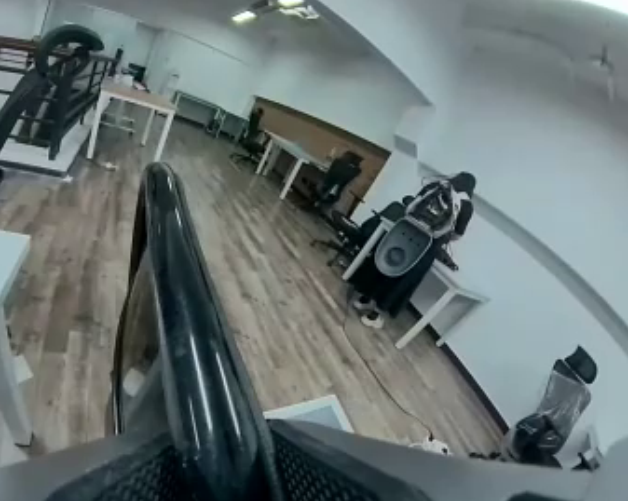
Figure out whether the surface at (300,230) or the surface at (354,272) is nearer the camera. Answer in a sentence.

Of the surface at (354,272) and the surface at (300,230), the shallower in depth is the surface at (354,272).

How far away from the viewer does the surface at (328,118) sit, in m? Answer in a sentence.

The depth of the surface at (328,118) is 4.80 m.

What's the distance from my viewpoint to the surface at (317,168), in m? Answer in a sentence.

The camera depth at the surface at (317,168) is 4.62 m.

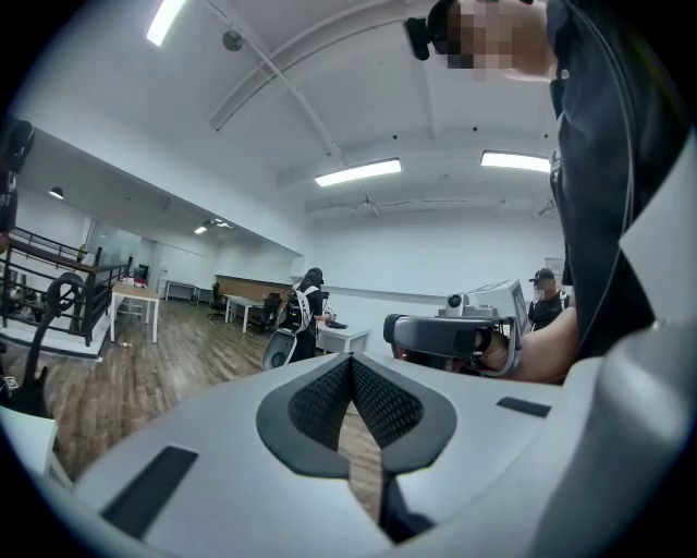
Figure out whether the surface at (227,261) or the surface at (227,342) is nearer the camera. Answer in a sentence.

Of the surface at (227,342) and the surface at (227,261), the shallower in depth is the surface at (227,342).

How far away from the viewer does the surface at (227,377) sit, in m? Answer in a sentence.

The depth of the surface at (227,377) is 1.57 m.

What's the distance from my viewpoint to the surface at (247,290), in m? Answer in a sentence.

The camera depth at the surface at (247,290) is 4.67 m.

